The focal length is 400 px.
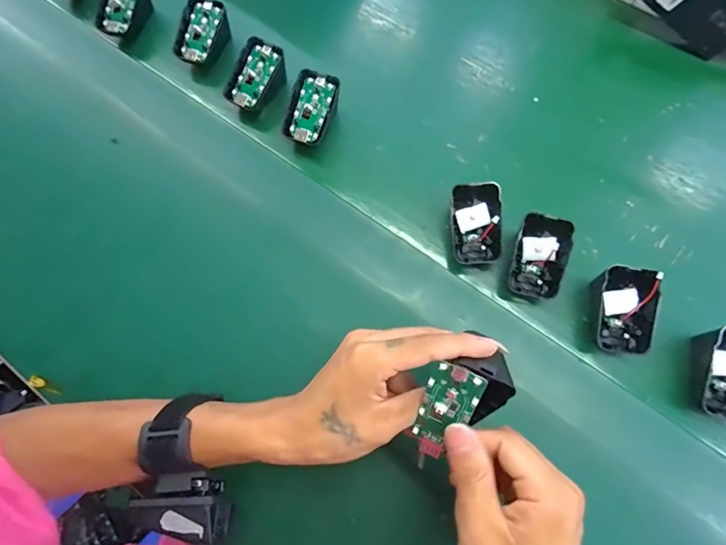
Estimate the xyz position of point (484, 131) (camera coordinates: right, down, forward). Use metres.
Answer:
(0.125, -0.145, 0.416)

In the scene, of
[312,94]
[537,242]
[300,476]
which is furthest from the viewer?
[312,94]

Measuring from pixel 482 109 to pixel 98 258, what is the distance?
441 millimetres

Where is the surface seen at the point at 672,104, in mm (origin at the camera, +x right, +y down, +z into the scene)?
(330, -180, 431)

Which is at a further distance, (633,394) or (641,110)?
(641,110)

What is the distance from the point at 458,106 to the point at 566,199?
0.144 meters

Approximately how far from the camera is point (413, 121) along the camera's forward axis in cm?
41.9

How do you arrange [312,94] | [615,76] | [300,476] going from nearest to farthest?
[300,476] → [312,94] → [615,76]

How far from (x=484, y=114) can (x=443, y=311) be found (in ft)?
0.715

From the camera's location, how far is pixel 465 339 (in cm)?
24.7

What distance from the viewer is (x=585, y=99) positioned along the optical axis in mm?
432

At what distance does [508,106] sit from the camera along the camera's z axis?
0.427 meters

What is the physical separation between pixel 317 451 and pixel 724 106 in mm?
530

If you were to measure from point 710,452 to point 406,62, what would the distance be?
45.3 cm

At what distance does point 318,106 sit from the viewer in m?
0.399

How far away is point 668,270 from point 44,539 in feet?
1.737

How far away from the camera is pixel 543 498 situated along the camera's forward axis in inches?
8.45

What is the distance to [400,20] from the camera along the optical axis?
47.2 cm

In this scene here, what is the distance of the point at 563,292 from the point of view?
0.367 meters

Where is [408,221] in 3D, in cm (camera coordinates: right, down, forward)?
(4.4, -4.9, 39.2)

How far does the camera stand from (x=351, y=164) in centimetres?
41.2

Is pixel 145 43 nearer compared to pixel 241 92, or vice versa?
pixel 241 92

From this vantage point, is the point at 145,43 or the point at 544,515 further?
the point at 145,43
